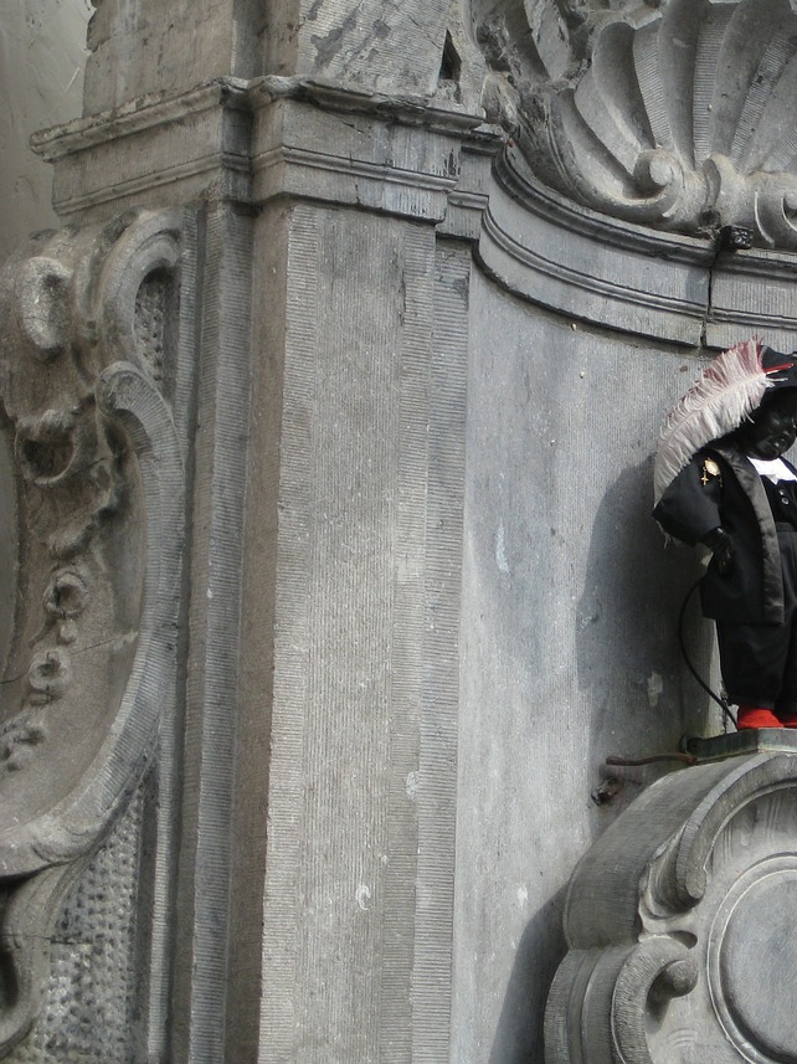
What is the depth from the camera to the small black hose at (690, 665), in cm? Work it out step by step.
Edge pixels: (698, 579), (735, 725)
Real size across the line of sight ≈ 32.2 cm
Apparent size = √((735 - 698)² + (725 - 579)²) = 151 px
Focal length ≈ 5410 px
Depth = focal length × real size / apparent size = 5410 × 32.2 / 151 = 1153.7 cm
